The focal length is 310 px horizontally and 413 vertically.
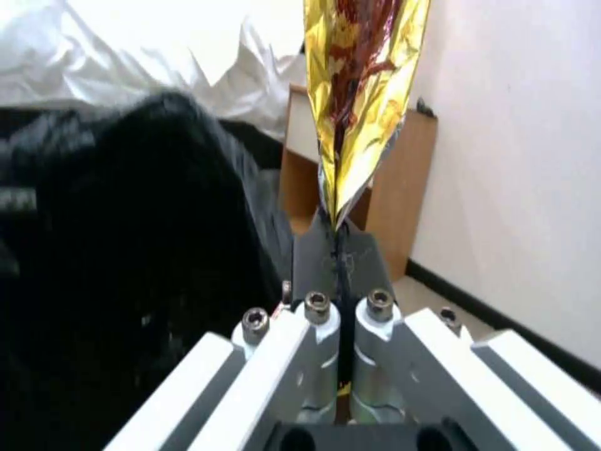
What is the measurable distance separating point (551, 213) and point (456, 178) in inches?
10.30

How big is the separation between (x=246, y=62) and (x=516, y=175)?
32.10 inches

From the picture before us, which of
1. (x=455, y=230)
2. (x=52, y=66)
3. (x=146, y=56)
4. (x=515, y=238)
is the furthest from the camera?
(x=455, y=230)

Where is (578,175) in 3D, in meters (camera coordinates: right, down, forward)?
(0.716, -0.099, 0.782)

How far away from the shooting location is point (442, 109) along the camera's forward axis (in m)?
1.01

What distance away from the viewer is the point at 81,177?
0.27 m

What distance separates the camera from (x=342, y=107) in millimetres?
112

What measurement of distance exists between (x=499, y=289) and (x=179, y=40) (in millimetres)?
1064

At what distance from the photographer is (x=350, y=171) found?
0.368ft

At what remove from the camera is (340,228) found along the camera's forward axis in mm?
125

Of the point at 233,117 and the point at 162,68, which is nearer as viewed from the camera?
the point at 162,68

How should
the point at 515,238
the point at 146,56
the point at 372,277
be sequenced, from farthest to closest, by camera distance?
the point at 515,238
the point at 146,56
the point at 372,277

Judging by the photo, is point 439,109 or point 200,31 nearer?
point 200,31

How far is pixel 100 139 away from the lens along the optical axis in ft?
0.88

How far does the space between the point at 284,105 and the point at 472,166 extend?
63.5cm

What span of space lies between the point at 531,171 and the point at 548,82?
0.581ft

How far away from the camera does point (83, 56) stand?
66.2 centimetres

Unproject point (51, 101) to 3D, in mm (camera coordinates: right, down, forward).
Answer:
(-544, -205, 657)

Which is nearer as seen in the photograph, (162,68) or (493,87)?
(162,68)

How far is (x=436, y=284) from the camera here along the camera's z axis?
1058 millimetres

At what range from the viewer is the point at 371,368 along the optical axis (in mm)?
92

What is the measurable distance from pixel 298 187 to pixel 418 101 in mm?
485

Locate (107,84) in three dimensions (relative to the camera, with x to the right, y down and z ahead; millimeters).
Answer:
(-453, -250, 706)
